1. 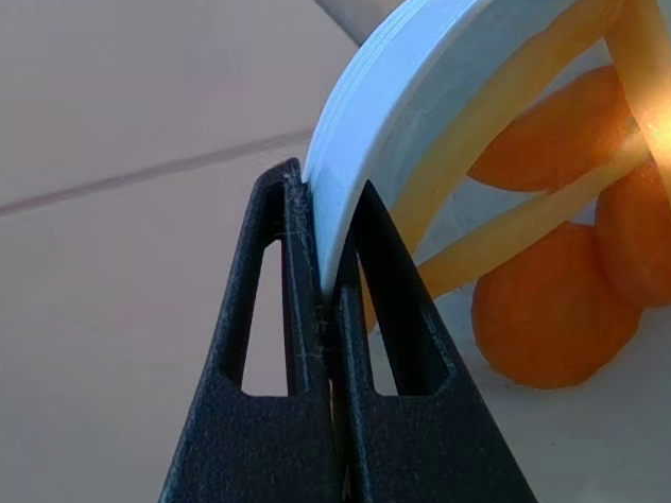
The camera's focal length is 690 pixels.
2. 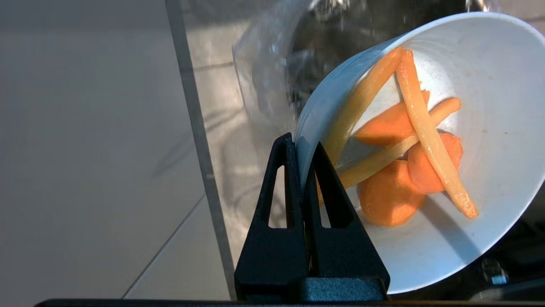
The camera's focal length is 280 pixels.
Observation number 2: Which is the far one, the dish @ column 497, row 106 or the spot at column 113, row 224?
spot at column 113, row 224
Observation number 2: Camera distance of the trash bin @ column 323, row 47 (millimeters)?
287
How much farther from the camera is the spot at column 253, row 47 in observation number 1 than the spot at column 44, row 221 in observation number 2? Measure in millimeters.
343
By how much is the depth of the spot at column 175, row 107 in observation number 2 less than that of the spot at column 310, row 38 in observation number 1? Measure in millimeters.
143
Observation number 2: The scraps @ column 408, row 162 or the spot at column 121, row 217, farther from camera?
spot at column 121, row 217
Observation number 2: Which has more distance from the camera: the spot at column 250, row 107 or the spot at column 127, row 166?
spot at column 250, row 107
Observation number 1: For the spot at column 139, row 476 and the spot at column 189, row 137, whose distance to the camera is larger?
spot at column 189, row 137
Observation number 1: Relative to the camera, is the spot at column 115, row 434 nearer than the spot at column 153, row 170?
Yep
